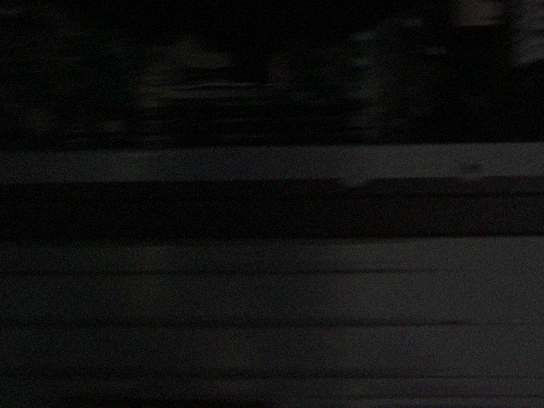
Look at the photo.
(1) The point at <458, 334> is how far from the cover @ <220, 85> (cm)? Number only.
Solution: 24.1
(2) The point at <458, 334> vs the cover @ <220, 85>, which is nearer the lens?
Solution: cover @ <220, 85>
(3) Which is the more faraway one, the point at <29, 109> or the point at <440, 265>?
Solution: point at <440, 265>
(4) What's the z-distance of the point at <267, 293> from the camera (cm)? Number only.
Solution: 25.1
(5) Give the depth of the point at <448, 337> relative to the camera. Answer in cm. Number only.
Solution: 24.3
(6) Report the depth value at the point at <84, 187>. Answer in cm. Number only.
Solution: 6.9
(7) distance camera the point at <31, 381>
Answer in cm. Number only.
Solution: 24.8
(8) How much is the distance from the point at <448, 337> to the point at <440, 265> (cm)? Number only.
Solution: 5.2
